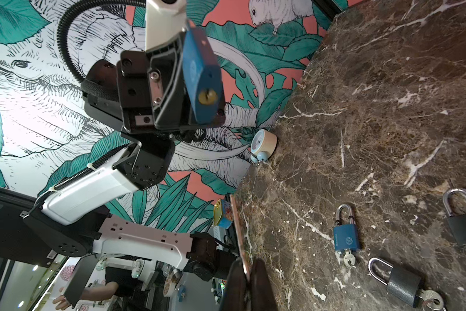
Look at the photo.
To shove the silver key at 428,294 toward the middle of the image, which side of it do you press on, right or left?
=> Right.
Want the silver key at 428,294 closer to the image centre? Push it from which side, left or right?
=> Right.
